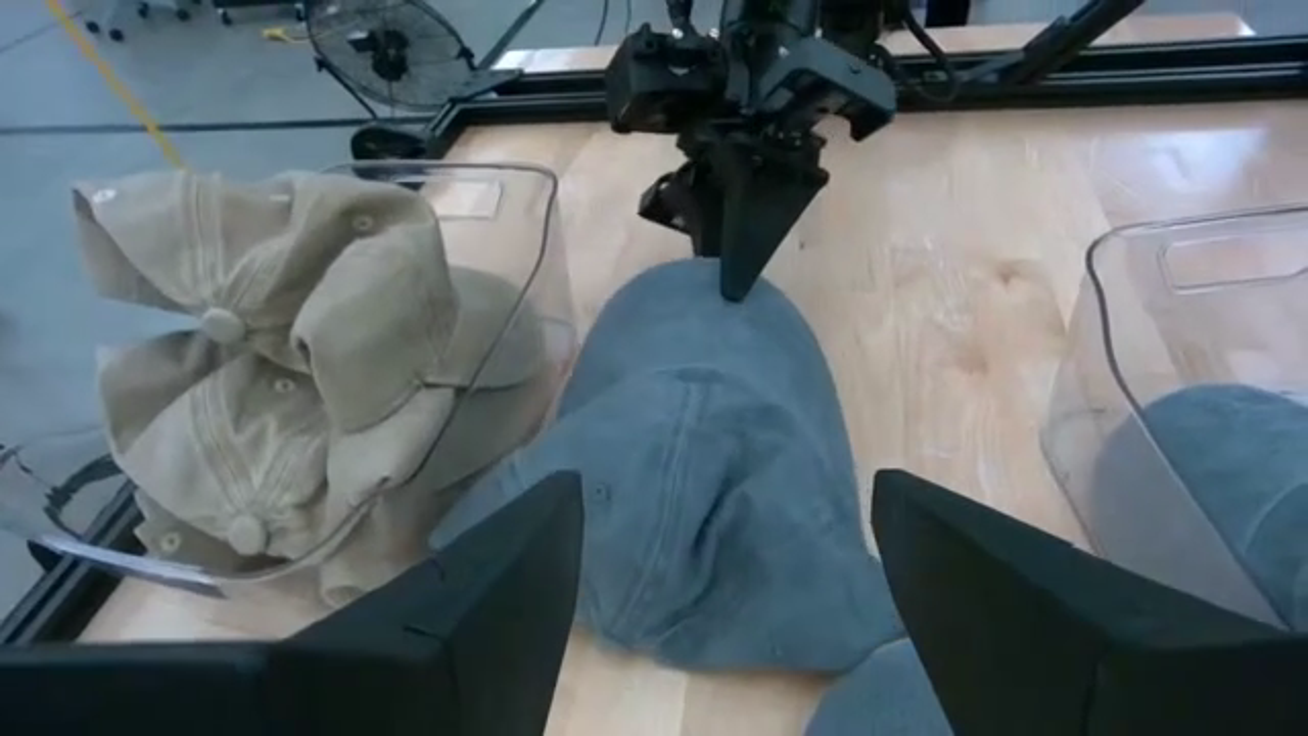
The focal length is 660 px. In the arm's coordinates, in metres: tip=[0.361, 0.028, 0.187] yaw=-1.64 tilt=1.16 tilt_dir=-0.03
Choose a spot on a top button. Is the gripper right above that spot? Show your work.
Top button: pixel (219, 324)
Where the gripper would land: below the image
Error right in the image ≈ -0.204 m
Error up in the image ≈ 0.149 m
Image right, in the arm's axes = (cos(yaw), sin(yaw)) = (cos(-1.64), sin(-1.64)) = (-0.069, -0.998)
Image up, in the arm's axes = (-sin(yaw), cos(yaw)) = (0.998, -0.069)
Move = error right * image right + error up * image up = -0.204 * (-0.069, -0.998) + 0.149 * (0.998, -0.069) = (0.163, 0.193) m
Goal = tip + move = (0.361, 0.028) + (0.163, 0.193) = (0.524, 0.221) m
Length of the move = sqrt(0.163^2 + 0.193^2) = 0.253 m
Lined up (within 0.02 m)? 0.253 >= 0.02, so no
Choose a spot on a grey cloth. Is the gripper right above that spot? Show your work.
Grey cloth: pixel (879, 704)
Where the gripper would land: below the image
Error right in the image ≈ 0.054 m
Error up in the image ≈ 0.028 m
Image right, in the arm's axes = (cos(yaw), sin(yaw)) = (cos(-1.64), sin(-1.64)) = (-0.069, -0.998)
Image up, in the arm's axes = (-sin(yaw), cos(yaw)) = (0.998, -0.069)
Move = error right * image right + error up * image up = 0.054 * (-0.069, -0.998) + 0.028 * (0.998, -0.069) = (0.024, -0.056) m
Goal = tip + move = (0.361, 0.028) + (0.024, -0.056) = (0.385, -0.028) m
Length of the move = sqrt(0.024^2 + (-0.056)^2) = 0.061 m
Lined up (within 0.02 m)? 0.061 >= 0.02, so no
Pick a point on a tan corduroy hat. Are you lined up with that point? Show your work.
Tan corduroy hat: pixel (278, 409)
Where the gripper would land: below the image
Error right in the image ≈ -0.190 m
Error up in the image ≈ 0.132 m
Image right, in the arm's axes = (cos(yaw), sin(yaw)) = (cos(-1.64), sin(-1.64)) = (-0.069, -0.998)
Image up, in the arm's axes = (-sin(yaw), cos(yaw)) = (0.998, -0.069)
Move = error right * image right + error up * image up = -0.190 * (-0.069, -0.998) + 0.132 * (0.998, -0.069) = (0.145, 0.181) m
Goal = tip + move = (0.361, 0.028) + (0.145, 0.181) = (0.506, 0.209) m
Length of the move = sqrt(0.145^2 + 0.181^2) = 0.232 m
Lined up (within 0.02 m)? 0.232 >= 0.02, so no
